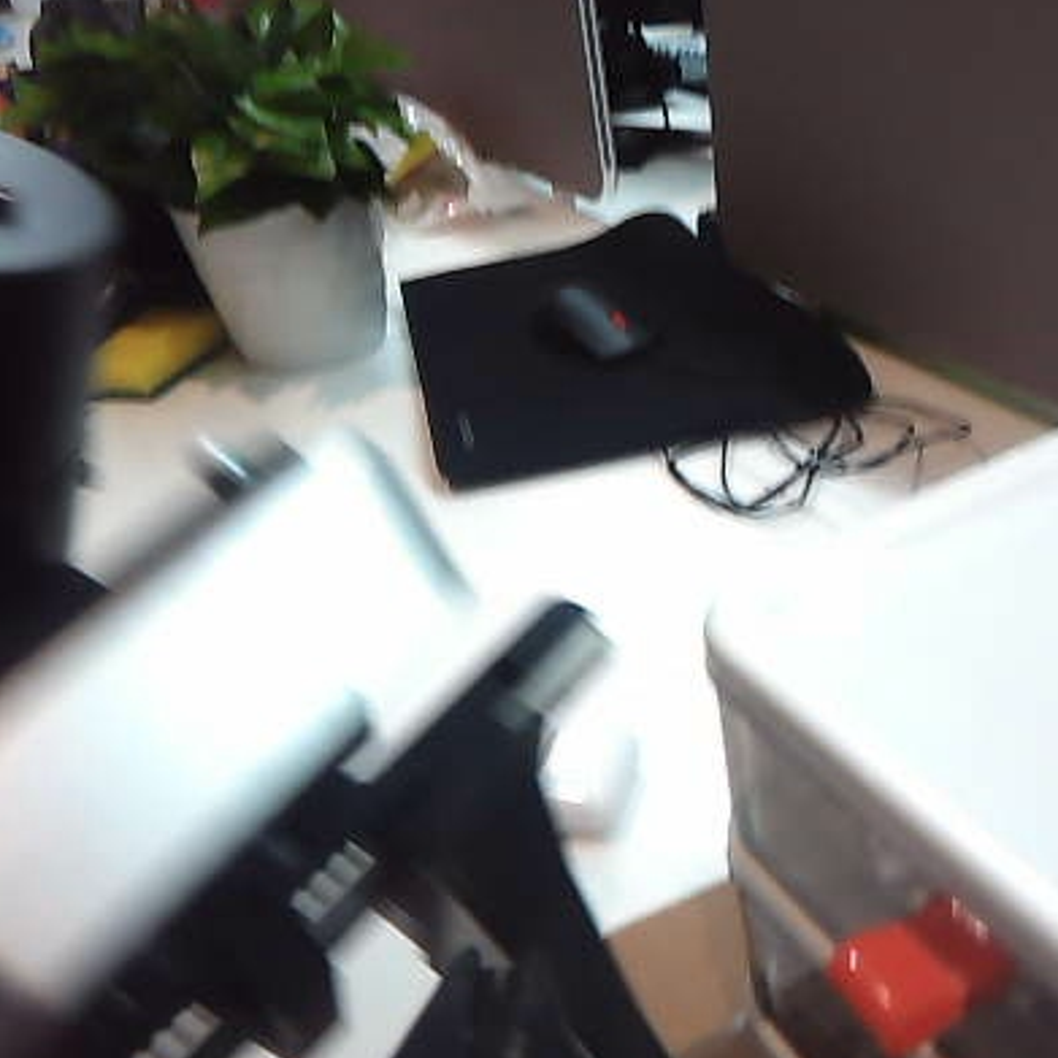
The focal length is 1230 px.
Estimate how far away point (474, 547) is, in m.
0.713
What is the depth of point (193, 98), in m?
0.811
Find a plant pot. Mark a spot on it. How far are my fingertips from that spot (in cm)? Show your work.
Where the fingertips would meet: pixel (503, 1002), depth ≈ 9.6 cm
Plant pot: pixel (293, 282), depth ≈ 90.6 cm
Ahead = object depth - fingertip depth = 90.6 - 9.6 = 81.0 cm
Right of the fingertips ≈ -23.0 cm
Down from the fingertips ≈ -21.4 cm
Total distance = √(ahead² + right² + down²) = √(81.0² + (-23.0)² + (-21.4)²) = 86.9 cm
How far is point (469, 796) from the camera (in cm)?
20.5
